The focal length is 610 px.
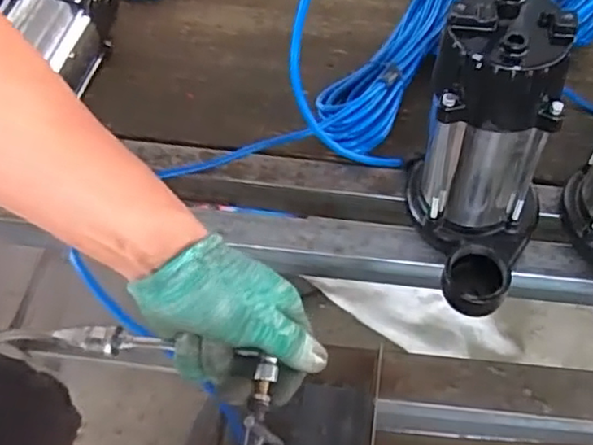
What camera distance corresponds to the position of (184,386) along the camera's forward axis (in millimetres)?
1403

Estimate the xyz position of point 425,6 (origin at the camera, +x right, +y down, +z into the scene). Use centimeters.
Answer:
(14.9, -25.2, 67.5)

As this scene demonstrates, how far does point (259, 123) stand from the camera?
2.147 ft

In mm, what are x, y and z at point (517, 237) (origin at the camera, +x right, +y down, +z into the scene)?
(198, 14, 526)

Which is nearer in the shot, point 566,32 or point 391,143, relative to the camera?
point 566,32

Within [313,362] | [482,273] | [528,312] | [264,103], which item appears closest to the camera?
[313,362]

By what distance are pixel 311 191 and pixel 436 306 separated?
2.394 feet

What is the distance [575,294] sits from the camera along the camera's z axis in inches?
22.12

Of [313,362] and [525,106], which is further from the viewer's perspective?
[313,362]

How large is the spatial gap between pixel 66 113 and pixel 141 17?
426 millimetres

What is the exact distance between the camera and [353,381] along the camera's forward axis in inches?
19.82

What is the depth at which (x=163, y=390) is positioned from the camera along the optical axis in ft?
4.589

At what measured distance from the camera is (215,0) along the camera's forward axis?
0.770m

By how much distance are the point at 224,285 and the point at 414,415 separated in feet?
0.711

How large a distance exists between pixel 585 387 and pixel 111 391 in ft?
3.634

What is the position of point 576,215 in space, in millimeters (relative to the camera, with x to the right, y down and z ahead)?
(261, -5, 539)

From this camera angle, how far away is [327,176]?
61.4cm

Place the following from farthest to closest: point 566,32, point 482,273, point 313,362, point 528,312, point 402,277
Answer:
1. point 528,312
2. point 402,277
3. point 482,273
4. point 313,362
5. point 566,32

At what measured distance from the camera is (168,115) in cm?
67.9

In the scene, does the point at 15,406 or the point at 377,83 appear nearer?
the point at 377,83

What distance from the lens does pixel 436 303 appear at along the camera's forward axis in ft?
4.106

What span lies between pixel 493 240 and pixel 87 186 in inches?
13.20

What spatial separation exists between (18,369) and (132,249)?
38.4 cm
